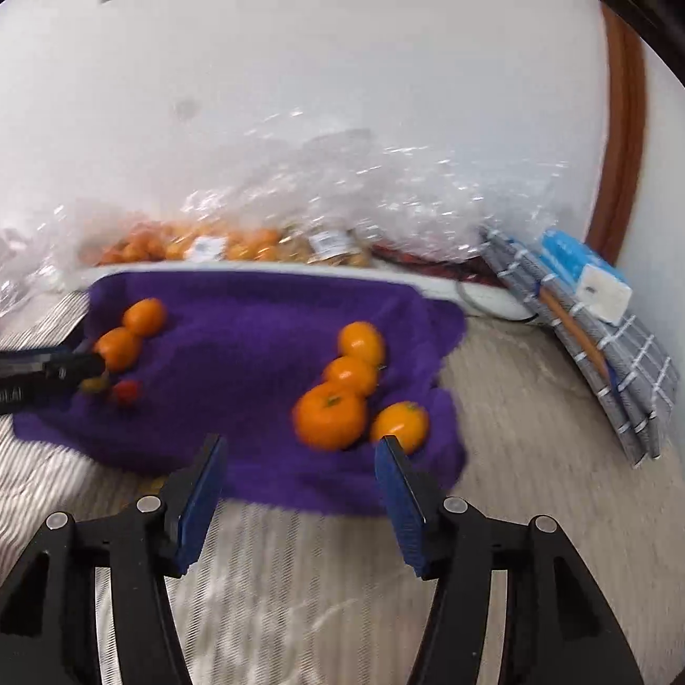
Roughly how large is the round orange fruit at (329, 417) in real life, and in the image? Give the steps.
Real size ≈ 4.5 cm
Opposite edges: (292, 417), (366, 417)
Apparent size = 366 - 292 = 74 px
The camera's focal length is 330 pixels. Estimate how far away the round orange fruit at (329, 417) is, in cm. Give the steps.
Distance from the camera = focal length · real size / apparent size = 330 · 4.5 / 74 = 20.1 cm
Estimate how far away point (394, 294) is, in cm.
29.1
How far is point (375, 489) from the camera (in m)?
0.16
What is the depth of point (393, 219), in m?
0.36
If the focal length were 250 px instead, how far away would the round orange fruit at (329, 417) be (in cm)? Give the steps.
Distance from the camera = focal length · real size / apparent size = 250 · 4.5 / 74 = 15.2 cm
